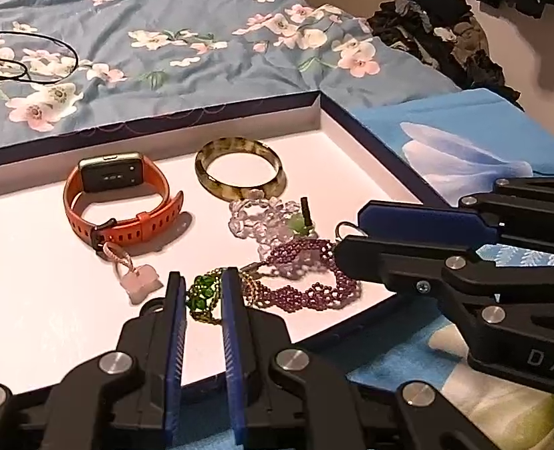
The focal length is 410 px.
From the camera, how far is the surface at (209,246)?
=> The camera is separated from the surface at (209,246) by 0.238 m.
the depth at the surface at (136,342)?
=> Seen from the camera, the surface at (136,342) lies at a depth of 0.089 m.
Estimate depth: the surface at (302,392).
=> The surface at (302,392) appears at a camera distance of 0.078 m.
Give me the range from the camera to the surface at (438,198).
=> The depth of the surface at (438,198) is 0.262 m.
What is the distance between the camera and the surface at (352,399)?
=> In camera coordinates, the surface at (352,399) has a depth of 0.074 m.
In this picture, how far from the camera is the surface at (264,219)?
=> The camera is separated from the surface at (264,219) by 0.251 m.
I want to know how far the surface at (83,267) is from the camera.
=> From where the picture was taken, the surface at (83,267) is about 0.209 m away.
